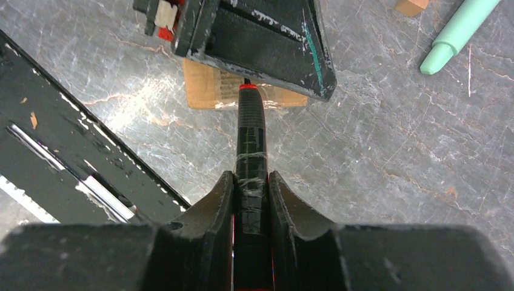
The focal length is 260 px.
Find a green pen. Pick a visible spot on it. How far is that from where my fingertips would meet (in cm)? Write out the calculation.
Where the fingertips would meet: pixel (252, 175), depth ≈ 15.0 cm
Green pen: pixel (447, 51), depth ≈ 31.7 cm
Forward = object depth - fingertip depth = 31.7 - 15.0 = 16.7 cm
Right of the fingertips ≈ 23.5 cm
Down from the fingertips ≈ -13.3 cm
Straight-line distance = sqrt(forward^2 + right^2 + down^2) = sqrt(16.7^2 + 23.5^2 + (-13.3)^2) = 31.7 cm
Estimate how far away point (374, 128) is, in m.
0.346
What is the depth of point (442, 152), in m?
0.361
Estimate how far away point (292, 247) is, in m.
0.065
